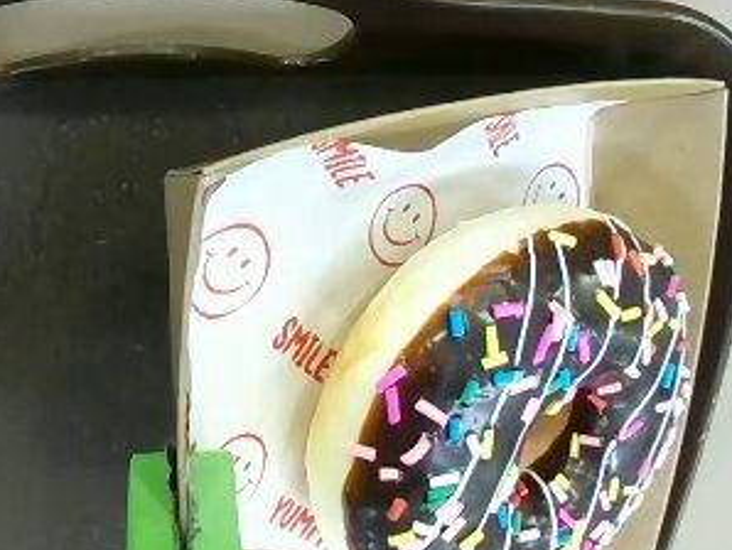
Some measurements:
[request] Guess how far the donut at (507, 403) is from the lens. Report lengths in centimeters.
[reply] 15.9 cm.
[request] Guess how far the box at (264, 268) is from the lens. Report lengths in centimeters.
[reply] 14.8 cm.
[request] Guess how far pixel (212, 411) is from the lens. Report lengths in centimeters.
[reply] 15.0 cm.
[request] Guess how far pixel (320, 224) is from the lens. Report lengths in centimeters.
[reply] 15.2 cm.
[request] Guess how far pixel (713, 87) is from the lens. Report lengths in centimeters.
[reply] 18.3 cm.
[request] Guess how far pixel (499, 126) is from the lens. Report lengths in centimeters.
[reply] 17.1 cm.
